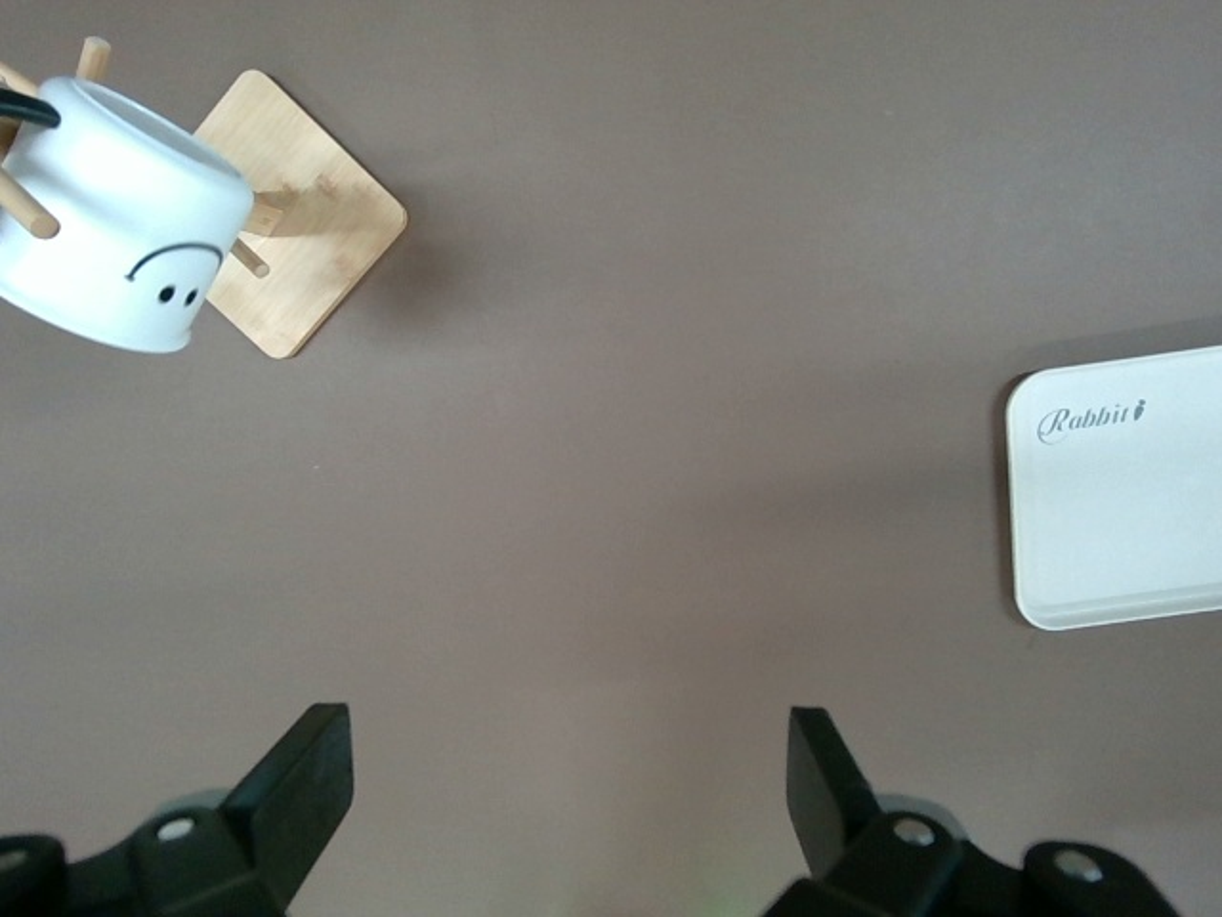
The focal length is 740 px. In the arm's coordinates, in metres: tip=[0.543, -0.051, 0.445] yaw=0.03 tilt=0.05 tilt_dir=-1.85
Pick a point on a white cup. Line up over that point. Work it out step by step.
White cup: pixel (149, 209)
Where the gripper would land: (613, 465)
Gap right in the picture ≈ -0.185 m
Gap up in the picture ≈ 0.153 m
Picture right, in the arm's axes = (cos(yaw), sin(yaw)) = (cos(0.03), sin(0.03)) = (1.000, 0.030)
Picture up, in the arm's axes = (-sin(yaw), cos(yaw)) = (-0.030, 1.000)
Move = gap right × picture right + gap up × picture up = -0.185 × (1.000, 0.030) + 0.153 × (-0.030, 1.000) = (-0.190, 0.147) m
Target = tip + move = (0.543, -0.051) + (-0.190, 0.147) = (0.353, 0.096) m
Length of the move = √((-0.190)² + 0.147²) = 0.240 m
Already lined up (within 0.02 m)? 0.240 ≥ 0.02, so no
